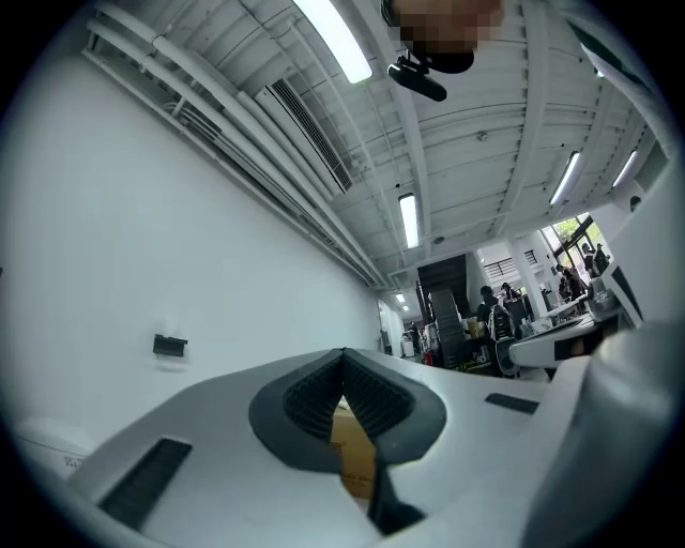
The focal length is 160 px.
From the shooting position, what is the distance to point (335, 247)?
271.6cm

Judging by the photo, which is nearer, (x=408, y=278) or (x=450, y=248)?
(x=450, y=248)

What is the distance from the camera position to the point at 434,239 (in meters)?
2.772

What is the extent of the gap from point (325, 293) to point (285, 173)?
5.199 ft

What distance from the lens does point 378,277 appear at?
12.435ft

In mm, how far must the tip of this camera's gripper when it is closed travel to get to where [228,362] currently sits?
1186

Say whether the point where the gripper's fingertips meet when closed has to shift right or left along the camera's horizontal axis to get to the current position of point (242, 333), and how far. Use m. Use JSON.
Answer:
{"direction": "left", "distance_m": 0.715}

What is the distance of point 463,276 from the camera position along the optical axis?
3.660 metres

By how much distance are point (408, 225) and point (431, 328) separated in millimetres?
2897

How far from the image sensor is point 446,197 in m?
2.104

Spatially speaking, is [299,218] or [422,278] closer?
[299,218]

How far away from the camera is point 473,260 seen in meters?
3.161

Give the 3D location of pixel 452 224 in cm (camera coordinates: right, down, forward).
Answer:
(209.9, -89.3, 261.7)

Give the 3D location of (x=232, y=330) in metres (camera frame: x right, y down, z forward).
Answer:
(-0.746, 0.407, 0.970)

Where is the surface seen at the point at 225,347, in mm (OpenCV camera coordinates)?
(-756, 499, 878)

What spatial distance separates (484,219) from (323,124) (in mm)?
3120

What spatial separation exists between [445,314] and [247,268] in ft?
11.954

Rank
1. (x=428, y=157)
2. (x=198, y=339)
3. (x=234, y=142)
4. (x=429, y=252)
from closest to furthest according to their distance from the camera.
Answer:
(x=198, y=339), (x=234, y=142), (x=428, y=157), (x=429, y=252)

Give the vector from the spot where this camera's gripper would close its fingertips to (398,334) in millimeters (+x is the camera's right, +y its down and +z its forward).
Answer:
(1838, 1931, 4642)

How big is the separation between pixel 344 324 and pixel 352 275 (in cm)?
130.0

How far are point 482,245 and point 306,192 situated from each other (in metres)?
3.784

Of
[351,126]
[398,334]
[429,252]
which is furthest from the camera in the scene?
[398,334]

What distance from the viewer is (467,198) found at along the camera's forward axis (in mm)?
2082

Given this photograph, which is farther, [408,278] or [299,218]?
[408,278]

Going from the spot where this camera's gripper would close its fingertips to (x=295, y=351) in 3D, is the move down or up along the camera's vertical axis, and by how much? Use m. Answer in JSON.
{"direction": "down", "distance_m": 0.713}

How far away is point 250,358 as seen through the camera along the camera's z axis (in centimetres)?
101.5

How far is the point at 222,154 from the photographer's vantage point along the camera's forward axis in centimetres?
113.2
